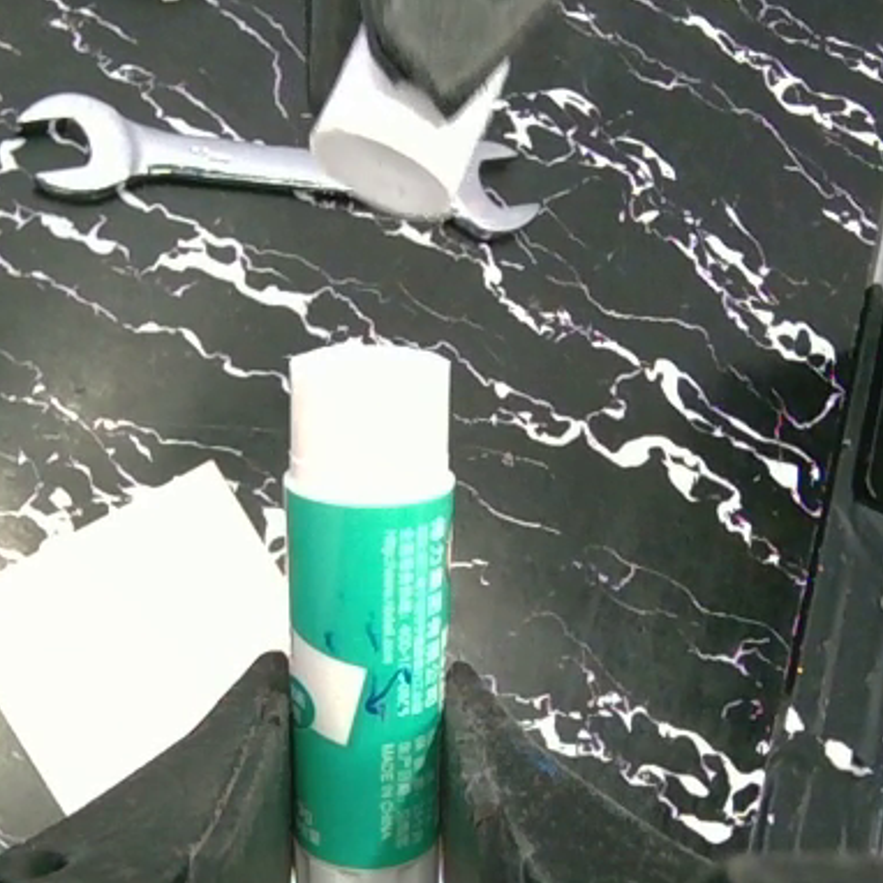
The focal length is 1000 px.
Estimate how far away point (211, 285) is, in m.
0.402
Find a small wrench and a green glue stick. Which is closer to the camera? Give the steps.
Small wrench: at (137, 153), depth: about 39.8 cm
Green glue stick: at (368, 481), depth: about 10.6 cm
Comparison: 10.6 < 39.8
Closer: green glue stick
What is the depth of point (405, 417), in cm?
10.6
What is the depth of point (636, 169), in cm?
50.3
